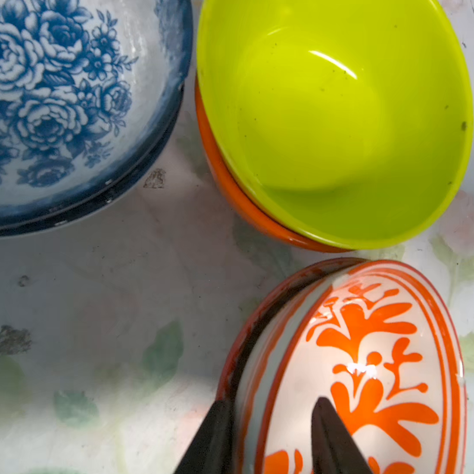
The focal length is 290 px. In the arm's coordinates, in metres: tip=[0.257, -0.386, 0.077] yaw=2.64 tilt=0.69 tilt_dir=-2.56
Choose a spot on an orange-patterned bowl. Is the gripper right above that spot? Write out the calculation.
Orange-patterned bowl: pixel (372, 356)
Where the gripper would land: (227, 354)
Offset right in the image: about 0.061 m
Offset up in the image: about 0.003 m
Image right, in the arm's axes = (cos(yaw), sin(yaw)) = (cos(2.64), sin(2.64)) = (-0.877, 0.481)
Image up, in the arm's axes = (-sin(yaw), cos(yaw)) = (-0.481, -0.877)
Move = offset right * image right + offset up * image up = 0.061 * (-0.877, 0.481) + 0.003 * (-0.481, -0.877) = (-0.055, 0.027) m
Goal = tip + move = (0.257, -0.386) + (-0.055, 0.027) = (0.202, -0.359) m
Distance to move = sqrt((-0.055)^2 + 0.027^2) = 0.061 m
Lined up (within 0.02 m)? 0.061 >= 0.02, so no
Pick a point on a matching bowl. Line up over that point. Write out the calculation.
Matching bowl: pixel (358, 376)
Where the gripper would land: (227, 354)
Offset right in the image: about 0.054 m
Offset up in the image: about -0.006 m
Image right, in the arm's axes = (cos(yaw), sin(yaw)) = (cos(2.64), sin(2.64)) = (-0.877, 0.481)
Image up, in the arm's axes = (-sin(yaw), cos(yaw)) = (-0.481, -0.877)
Move = offset right * image right + offset up * image up = 0.054 * (-0.877, 0.481) + (-0.006) * (-0.481, -0.877) = (-0.044, 0.031) m
Goal = tip + move = (0.257, -0.386) + (-0.044, 0.031) = (0.213, -0.355) m
Distance to move = sqrt((-0.044)^2 + 0.031^2) = 0.054 m
Lined up before the move (within 0.02 m)? 0.054 >= 0.02, so no
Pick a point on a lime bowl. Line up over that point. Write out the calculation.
Lime bowl: pixel (332, 96)
Where the gripper would land: (227, 354)
Offset right in the image: about 0.040 m
Offset up in the image: about 0.122 m
Image right, in the arm's axes = (cos(yaw), sin(yaw)) = (cos(2.64), sin(2.64)) = (-0.877, 0.481)
Image up, in the arm's axes = (-sin(yaw), cos(yaw)) = (-0.481, -0.877)
Move = offset right * image right + offset up * image up = 0.040 * (-0.877, 0.481) + 0.122 * (-0.481, -0.877) = (-0.094, -0.088) m
Goal = tip + move = (0.257, -0.386) + (-0.094, -0.088) = (0.163, -0.474) m
Distance to move = sqrt((-0.094)^2 + (-0.088)^2) = 0.129 m
Lined up before the move (within 0.02 m)? 0.129 >= 0.02, so no
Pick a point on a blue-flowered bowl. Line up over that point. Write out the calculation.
Blue-flowered bowl: pixel (1, 74)
Where the gripper would land: (227, 354)
Offset right in the image: about -0.099 m
Offset up in the image: about 0.114 m
Image right, in the arm's axes = (cos(yaw), sin(yaw)) = (cos(2.64), sin(2.64)) = (-0.877, 0.481)
Image up, in the arm's axes = (-sin(yaw), cos(yaw)) = (-0.481, -0.877)
Move = offset right * image right + offset up * image up = -0.099 * (-0.877, 0.481) + 0.114 * (-0.481, -0.877) = (0.032, -0.148) m
Goal = tip + move = (0.257, -0.386) + (0.032, -0.148) = (0.289, -0.534) m
Distance to move = sqrt(0.032^2 + (-0.148)^2) = 0.151 m
Lined up before the move (within 0.02 m)? 0.151 >= 0.02, so no
